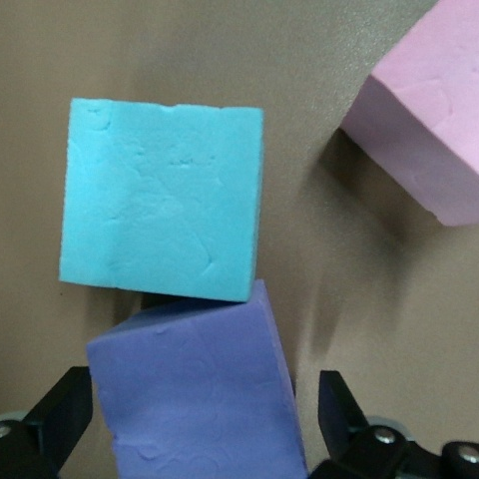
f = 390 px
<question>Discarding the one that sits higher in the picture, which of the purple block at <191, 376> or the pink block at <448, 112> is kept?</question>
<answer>the purple block</answer>
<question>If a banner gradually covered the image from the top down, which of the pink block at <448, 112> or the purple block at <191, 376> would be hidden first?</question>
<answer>the pink block</answer>
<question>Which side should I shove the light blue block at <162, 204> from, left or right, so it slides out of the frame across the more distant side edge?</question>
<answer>left</answer>
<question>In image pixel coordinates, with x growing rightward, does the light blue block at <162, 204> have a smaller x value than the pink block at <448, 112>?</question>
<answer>yes</answer>
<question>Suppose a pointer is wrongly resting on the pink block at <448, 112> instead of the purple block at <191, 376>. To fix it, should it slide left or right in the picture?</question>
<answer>left</answer>
